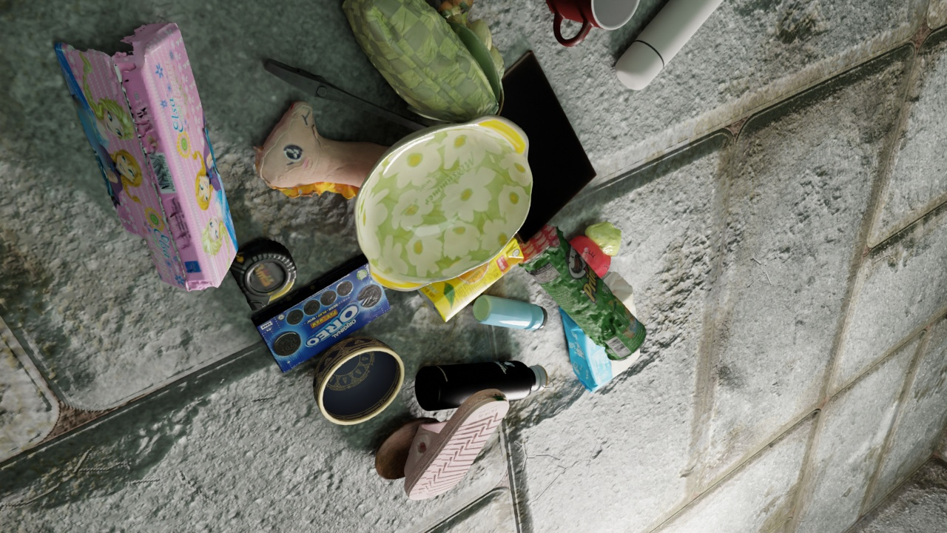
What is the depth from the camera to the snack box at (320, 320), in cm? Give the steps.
Edge pixels: (266, 345), (378, 283)
Real size across the line of sight ≈ 15.0 cm
Size in pixels = √((378 - 266)² + (345 - 283)²) = 128 px
Focal length ≈ 680 px
Distance = focal length × real size / size in pixels = 680 × 15.0 / 128 = 79.7 cm
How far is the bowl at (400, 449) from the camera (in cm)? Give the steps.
Edge pixels: (422, 417), (385, 479)
Real size across the line of sight ≈ 10.4 cm
Size in pixels = √((422 - 385)² + (479 - 417)²) = 72 px
Distance = focal length × real size / size in pixels = 680 × 10.4 / 72 = 98.2 cm
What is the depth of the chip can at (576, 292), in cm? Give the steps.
Edge pixels: (531, 237), (634, 352)
Real size across the line of sight ≈ 21.5 cm
Size in pixels = √((634 - 531)² + (352 - 237)²) = 154 px
Distance = focal length × real size / size in pixels = 680 × 21.5 / 154 = 94.9 cm
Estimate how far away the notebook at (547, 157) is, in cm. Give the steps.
Edge pixels: (528, 50), (550, 219)
Real size across the line of sight ≈ 21.6 cm
Size in pixels = √((550 - 528)² + (219 - 50)²) = 170 px
Distance = focal length × real size / size in pixels = 680 × 21.6 / 170 = 86.4 cm
